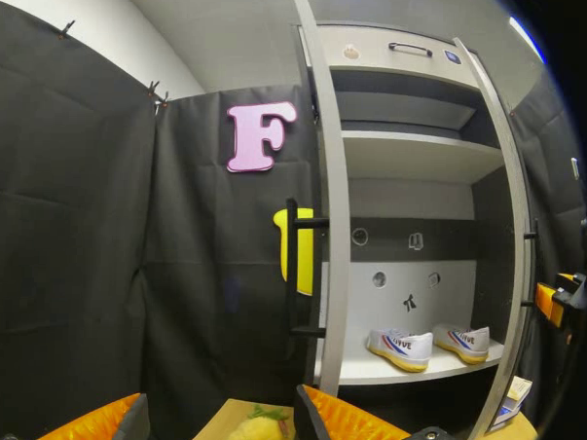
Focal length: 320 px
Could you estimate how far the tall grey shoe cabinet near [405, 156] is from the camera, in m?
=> 0.644 m
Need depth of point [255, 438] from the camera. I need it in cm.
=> 53.6 cm
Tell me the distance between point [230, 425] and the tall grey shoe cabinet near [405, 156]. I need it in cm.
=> 100.0 cm
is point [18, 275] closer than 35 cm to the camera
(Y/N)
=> N
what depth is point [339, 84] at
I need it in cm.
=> 64.6 cm
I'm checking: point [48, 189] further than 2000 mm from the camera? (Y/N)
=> N
